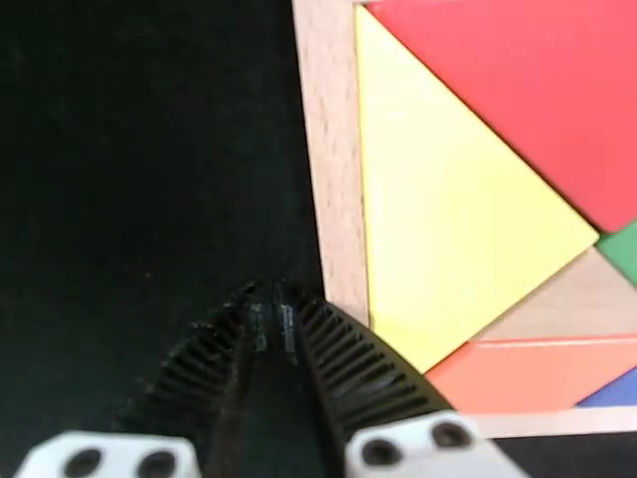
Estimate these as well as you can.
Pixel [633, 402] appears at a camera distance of 13.9 centimeters.
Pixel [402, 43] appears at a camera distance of 9.8 centimeters.
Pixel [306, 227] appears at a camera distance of 12.2 centimeters.
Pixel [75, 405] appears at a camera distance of 15.1 centimeters.
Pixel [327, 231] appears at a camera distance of 11.0 centimeters.
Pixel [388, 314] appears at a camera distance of 12.3 centimeters.
